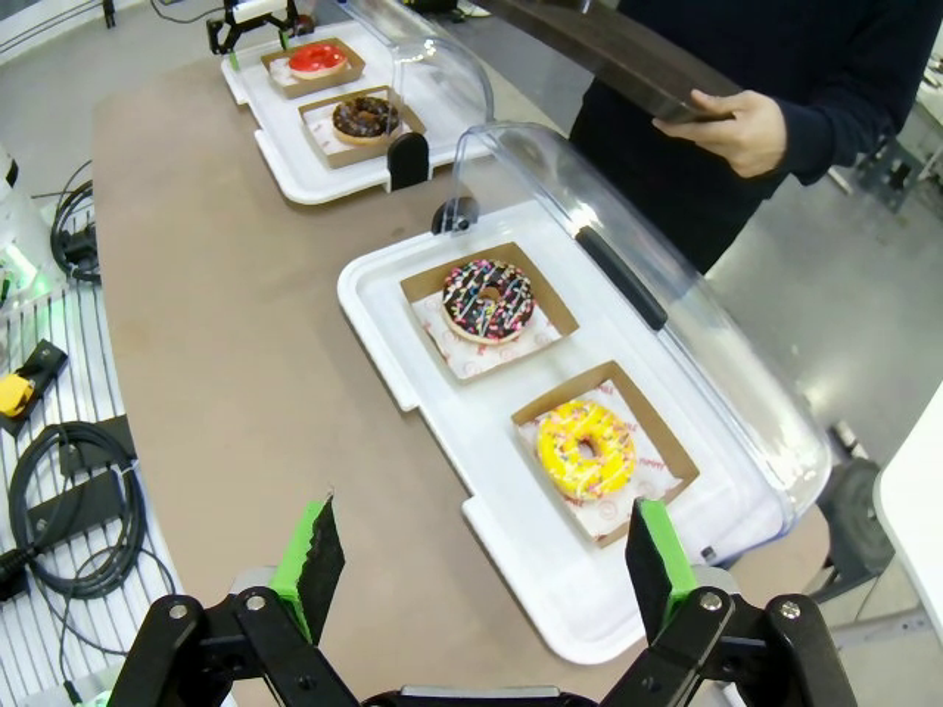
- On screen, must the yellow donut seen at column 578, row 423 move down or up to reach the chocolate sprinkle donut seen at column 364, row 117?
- up
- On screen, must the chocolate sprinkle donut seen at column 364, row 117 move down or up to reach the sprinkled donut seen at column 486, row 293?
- down
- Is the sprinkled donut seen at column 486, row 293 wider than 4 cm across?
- yes
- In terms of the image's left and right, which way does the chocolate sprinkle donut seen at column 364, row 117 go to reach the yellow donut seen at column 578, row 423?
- right
